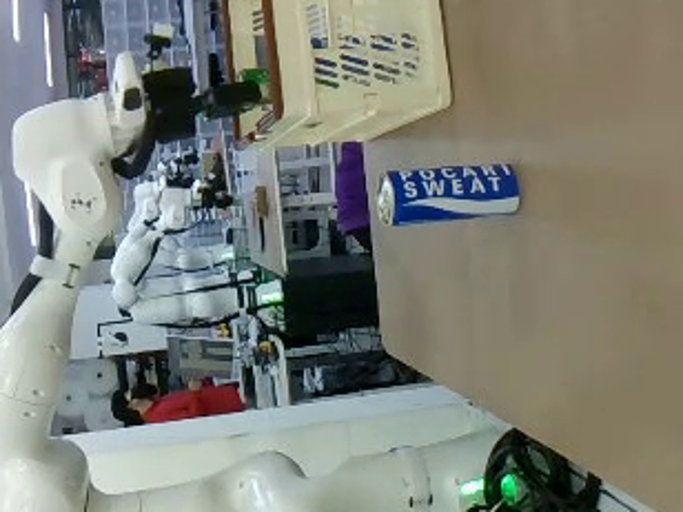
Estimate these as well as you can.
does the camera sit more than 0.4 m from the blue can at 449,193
Yes
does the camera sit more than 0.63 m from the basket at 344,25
Yes
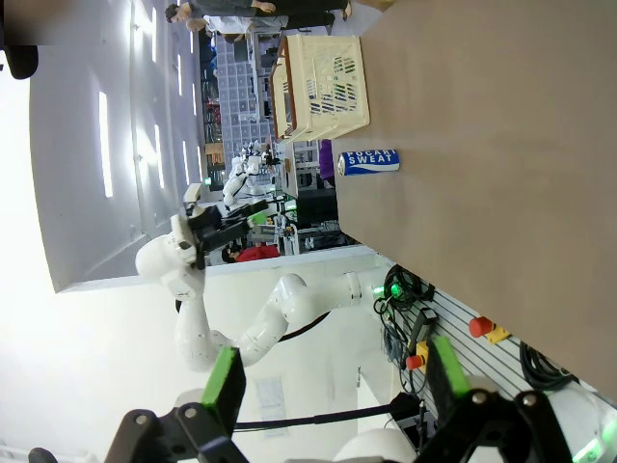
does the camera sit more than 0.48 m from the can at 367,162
Yes
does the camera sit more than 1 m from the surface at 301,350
Yes
